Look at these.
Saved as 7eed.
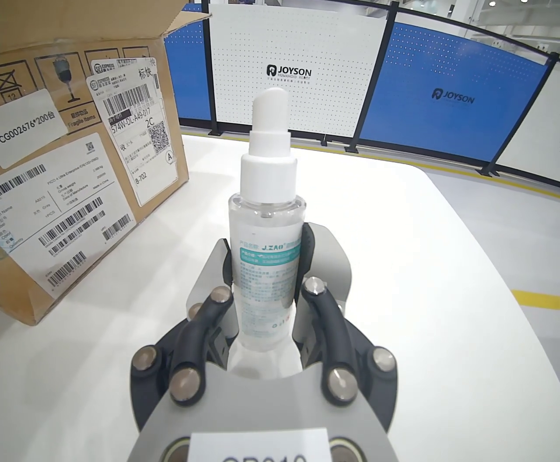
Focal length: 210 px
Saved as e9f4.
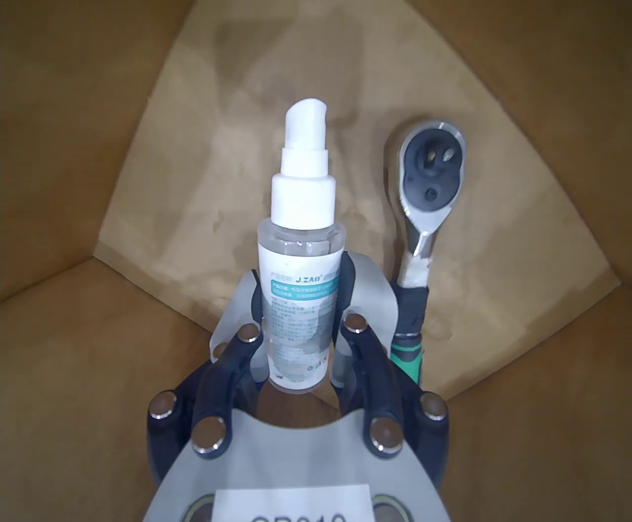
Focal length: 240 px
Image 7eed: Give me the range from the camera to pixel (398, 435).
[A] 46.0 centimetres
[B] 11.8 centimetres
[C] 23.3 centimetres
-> [B] 11.8 centimetres
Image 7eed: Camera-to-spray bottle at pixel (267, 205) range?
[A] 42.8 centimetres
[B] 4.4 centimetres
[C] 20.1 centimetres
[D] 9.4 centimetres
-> [D] 9.4 centimetres
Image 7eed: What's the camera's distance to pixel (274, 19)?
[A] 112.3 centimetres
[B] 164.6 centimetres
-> [B] 164.6 centimetres
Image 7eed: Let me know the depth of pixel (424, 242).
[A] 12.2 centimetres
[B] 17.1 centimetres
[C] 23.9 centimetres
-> [C] 23.9 centimetres
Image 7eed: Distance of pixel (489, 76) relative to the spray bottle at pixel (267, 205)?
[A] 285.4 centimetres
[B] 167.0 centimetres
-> [A] 285.4 centimetres
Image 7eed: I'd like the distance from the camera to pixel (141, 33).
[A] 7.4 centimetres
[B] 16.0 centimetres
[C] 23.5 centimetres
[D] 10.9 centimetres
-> [B] 16.0 centimetres
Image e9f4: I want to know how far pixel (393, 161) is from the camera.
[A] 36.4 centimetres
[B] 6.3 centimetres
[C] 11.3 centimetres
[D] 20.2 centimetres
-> [C] 11.3 centimetres
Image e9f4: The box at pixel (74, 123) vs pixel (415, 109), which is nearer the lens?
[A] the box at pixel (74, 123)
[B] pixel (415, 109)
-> [A] the box at pixel (74, 123)
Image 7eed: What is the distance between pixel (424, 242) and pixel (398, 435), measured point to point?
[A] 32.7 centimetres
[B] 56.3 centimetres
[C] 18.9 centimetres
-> [C] 18.9 centimetres
